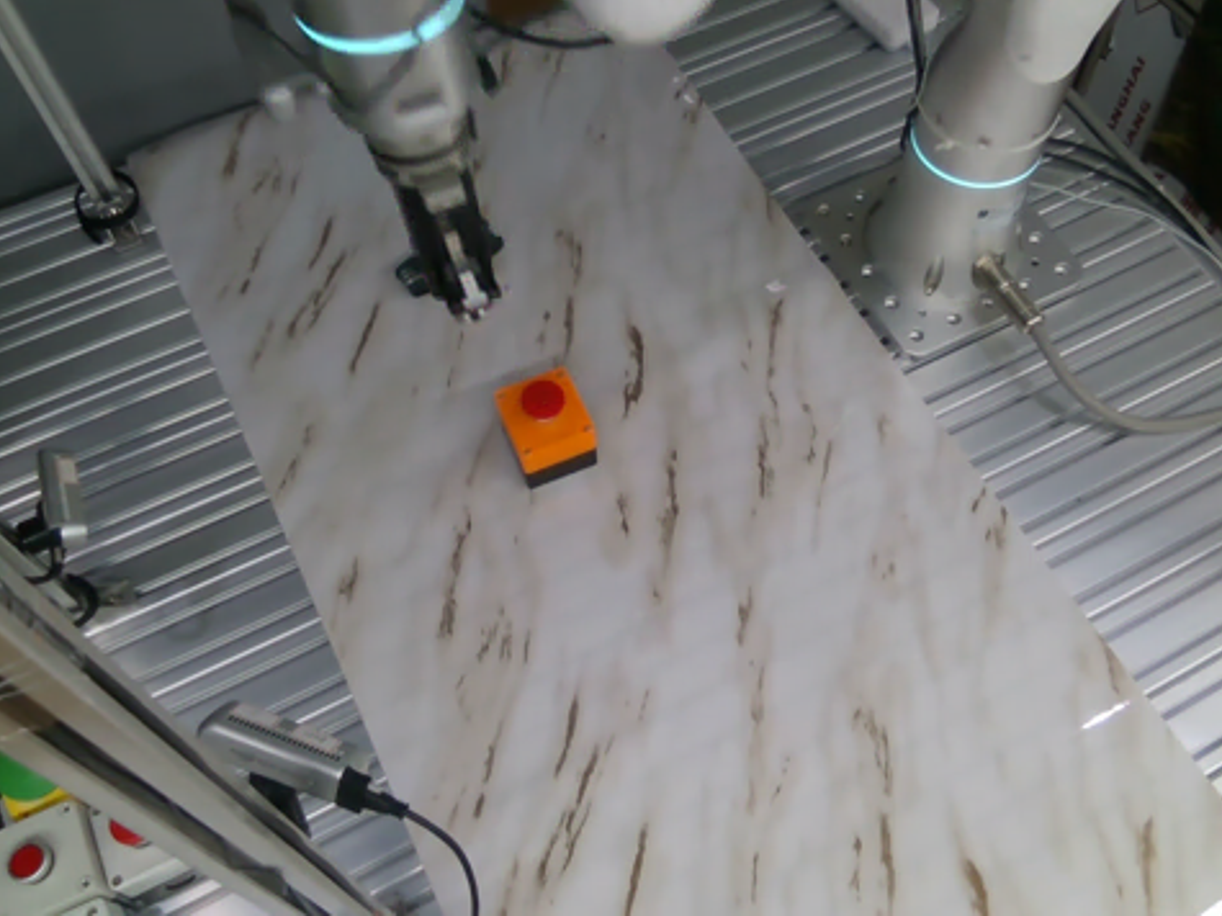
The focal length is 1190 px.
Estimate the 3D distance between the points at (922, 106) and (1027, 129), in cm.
9.9
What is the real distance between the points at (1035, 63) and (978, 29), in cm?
5.3
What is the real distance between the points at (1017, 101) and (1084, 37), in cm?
7.1
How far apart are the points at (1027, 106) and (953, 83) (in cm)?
6.6
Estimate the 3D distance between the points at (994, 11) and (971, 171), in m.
0.173
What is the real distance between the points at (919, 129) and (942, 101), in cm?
5.5
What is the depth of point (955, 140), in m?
1.055
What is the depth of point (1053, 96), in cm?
101.2
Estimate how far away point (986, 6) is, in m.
0.936
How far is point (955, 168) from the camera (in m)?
1.081
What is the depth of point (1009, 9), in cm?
91.1
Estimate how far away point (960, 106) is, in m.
1.025
